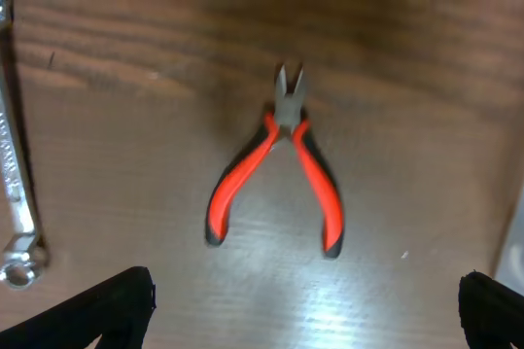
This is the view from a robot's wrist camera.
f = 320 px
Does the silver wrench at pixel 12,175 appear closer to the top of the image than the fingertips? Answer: yes
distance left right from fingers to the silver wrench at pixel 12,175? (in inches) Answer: left 6.6 in
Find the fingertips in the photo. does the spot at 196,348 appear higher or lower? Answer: lower
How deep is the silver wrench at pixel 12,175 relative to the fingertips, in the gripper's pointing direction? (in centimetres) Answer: 8.9 cm
